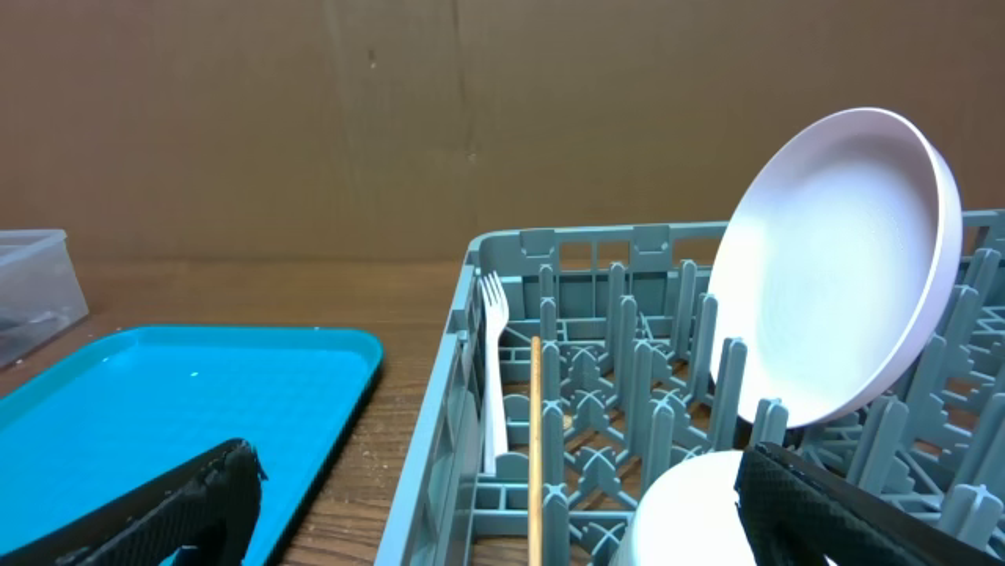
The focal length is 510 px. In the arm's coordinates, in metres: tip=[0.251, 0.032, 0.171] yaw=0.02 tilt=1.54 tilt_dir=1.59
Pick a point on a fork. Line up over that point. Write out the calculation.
Fork: pixel (495, 370)
Where the gripper would land: below the picture
Error right in the picture: about -0.013 m
Error up in the picture: about 0.222 m
Picture right, in the arm's axes = (cos(yaw), sin(yaw)) = (cos(0.02), sin(0.02)) = (1.000, 0.020)
Picture up, in the arm's axes = (-sin(yaw), cos(yaw)) = (-0.020, 1.000)
Move = error right * picture right + error up * picture up = -0.013 * (1.000, 0.020) + 0.222 * (-0.020, 1.000) = (-0.017, 0.222) m
New position = tip + move = (0.251, 0.032) + (-0.017, 0.222) = (0.234, 0.254) m
Distance to move = sqrt((-0.017)^2 + 0.222^2) = 0.223 m
Lined up to begin with (within 0.02 m)? 0.223 >= 0.02, so no
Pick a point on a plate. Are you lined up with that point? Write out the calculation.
Plate: pixel (839, 269)
Where the gripper would land: below the picture
Error right in the picture: about 0.192 m
Error up in the picture: about 0.195 m
Picture right, in the arm's axes = (cos(yaw), sin(yaw)) = (cos(0.02), sin(0.02)) = (1.000, 0.020)
Picture up, in the arm's axes = (-sin(yaw), cos(yaw)) = (-0.020, 1.000)
Move = error right * picture right + error up * picture up = 0.192 * (1.000, 0.020) + 0.195 * (-0.020, 1.000) = (0.188, 0.199) m
New position = tip + move = (0.251, 0.032) + (0.188, 0.199) = (0.439, 0.231) m
Distance to move = sqrt(0.188^2 + 0.199^2) = 0.274 m
Lined up (within 0.02 m)? 0.274 >= 0.02, so no
